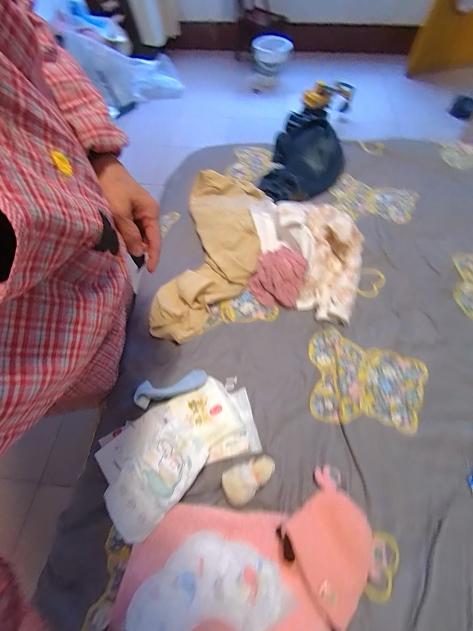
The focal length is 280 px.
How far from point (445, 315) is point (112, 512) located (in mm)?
831

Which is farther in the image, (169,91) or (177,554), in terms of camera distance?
(169,91)

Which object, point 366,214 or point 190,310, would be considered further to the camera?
point 366,214

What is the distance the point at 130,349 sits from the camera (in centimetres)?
64.8

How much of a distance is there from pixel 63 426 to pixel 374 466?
105.6 cm

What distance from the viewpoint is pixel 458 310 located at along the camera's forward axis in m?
0.683

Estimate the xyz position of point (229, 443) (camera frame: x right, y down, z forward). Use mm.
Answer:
(-15, 257, 551)

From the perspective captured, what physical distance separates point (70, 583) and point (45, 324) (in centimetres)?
54.6

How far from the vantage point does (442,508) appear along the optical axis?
0.513 metres

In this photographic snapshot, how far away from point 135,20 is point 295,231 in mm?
2394

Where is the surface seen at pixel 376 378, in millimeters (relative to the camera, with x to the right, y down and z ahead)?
(313, 141, 614)

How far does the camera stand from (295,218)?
29.13 inches

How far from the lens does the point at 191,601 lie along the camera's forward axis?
16.01 inches

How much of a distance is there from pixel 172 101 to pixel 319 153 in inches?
71.23

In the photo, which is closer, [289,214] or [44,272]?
[44,272]

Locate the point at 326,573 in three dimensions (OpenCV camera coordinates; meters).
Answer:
(0.142, 0.407, 0.434)

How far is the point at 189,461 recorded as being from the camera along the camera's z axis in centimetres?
51.1

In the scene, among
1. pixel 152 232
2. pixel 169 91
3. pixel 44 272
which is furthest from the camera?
pixel 169 91

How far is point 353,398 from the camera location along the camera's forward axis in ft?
1.946

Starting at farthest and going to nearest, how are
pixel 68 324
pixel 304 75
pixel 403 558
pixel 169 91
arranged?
pixel 169 91
pixel 304 75
pixel 403 558
pixel 68 324

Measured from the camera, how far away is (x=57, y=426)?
3.372 feet

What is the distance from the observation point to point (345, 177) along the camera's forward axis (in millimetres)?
904

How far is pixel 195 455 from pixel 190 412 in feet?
0.283
